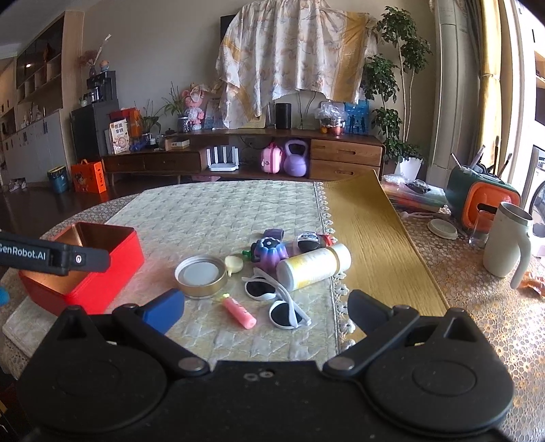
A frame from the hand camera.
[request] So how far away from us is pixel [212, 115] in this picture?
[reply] 1.97 m.
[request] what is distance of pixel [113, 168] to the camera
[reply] 2.10 m.
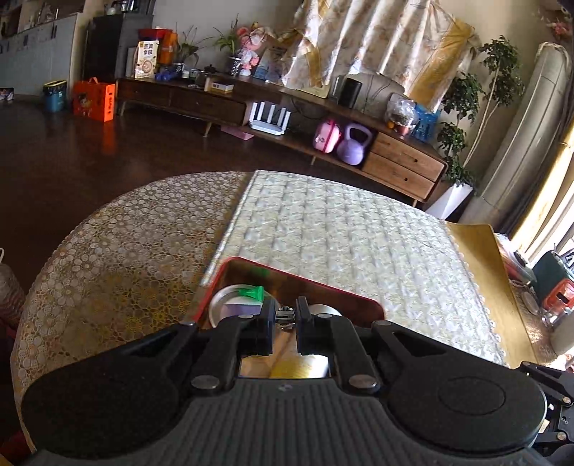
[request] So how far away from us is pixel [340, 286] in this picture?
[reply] 0.37 m.
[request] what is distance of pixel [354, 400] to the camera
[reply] 0.05 m.
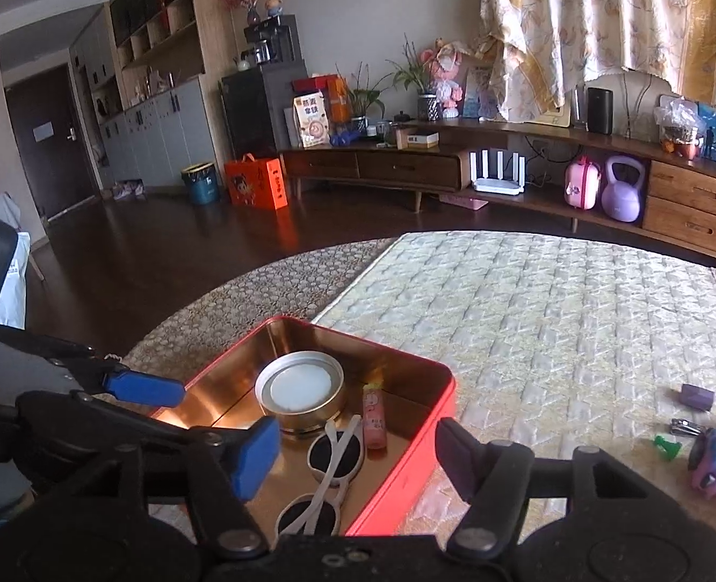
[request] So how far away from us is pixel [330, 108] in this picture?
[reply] 2.26 m.
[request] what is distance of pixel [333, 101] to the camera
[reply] 2.22 m.
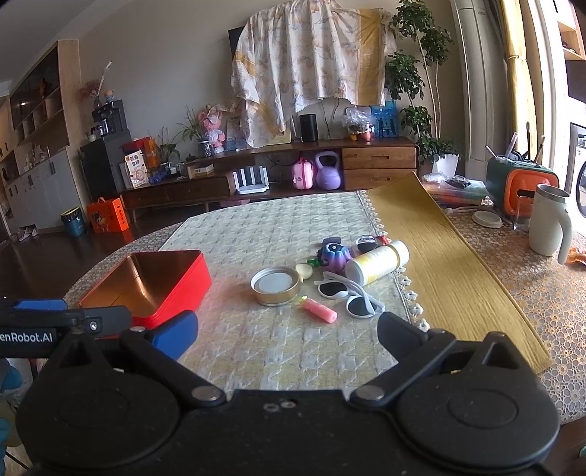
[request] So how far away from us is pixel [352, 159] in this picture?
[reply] 1.74 m.
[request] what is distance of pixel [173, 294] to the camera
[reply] 0.36 m.
